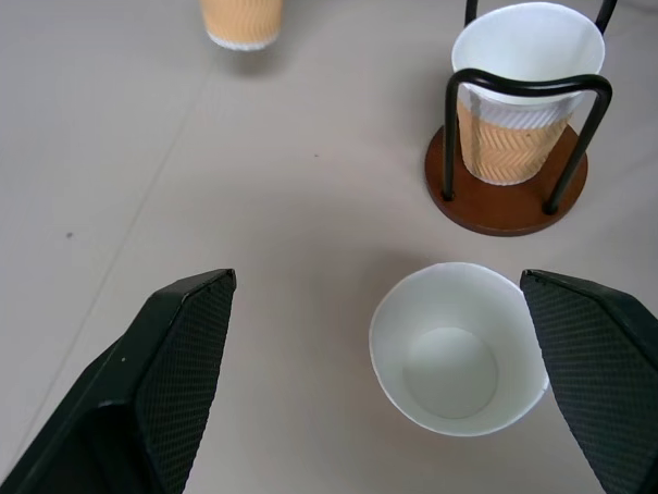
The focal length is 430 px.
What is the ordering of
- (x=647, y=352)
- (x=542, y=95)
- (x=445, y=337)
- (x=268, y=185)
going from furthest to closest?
(x=268, y=185), (x=445, y=337), (x=542, y=95), (x=647, y=352)

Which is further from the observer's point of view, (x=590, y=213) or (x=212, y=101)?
(x=212, y=101)

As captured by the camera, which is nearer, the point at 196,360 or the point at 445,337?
the point at 196,360

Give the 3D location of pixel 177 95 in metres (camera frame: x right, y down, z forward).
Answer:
(-0.140, -0.141, 0.397)

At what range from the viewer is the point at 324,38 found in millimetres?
383

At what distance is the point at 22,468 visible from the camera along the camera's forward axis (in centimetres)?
5.3

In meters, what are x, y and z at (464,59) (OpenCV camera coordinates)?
(0.077, -0.107, 0.242)

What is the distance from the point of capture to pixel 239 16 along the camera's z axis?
12.17 inches

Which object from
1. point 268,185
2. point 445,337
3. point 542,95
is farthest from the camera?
point 268,185

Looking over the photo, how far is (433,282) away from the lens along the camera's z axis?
0.697ft

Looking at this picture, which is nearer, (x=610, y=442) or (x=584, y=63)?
(x=610, y=442)

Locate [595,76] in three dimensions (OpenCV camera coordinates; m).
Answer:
(0.115, -0.073, 0.182)

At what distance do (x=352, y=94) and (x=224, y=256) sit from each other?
0.17 metres

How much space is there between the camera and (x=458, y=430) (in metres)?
0.17

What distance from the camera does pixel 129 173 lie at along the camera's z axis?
0.37 metres

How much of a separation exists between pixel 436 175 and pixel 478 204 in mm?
35

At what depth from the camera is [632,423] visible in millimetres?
66

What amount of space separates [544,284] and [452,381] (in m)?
0.17

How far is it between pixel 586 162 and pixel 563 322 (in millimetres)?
243

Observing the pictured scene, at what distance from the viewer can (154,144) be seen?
0.38 metres

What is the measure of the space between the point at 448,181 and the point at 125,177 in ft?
0.89

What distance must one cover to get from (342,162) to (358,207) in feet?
0.14

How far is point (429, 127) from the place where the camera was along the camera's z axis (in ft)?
1.06
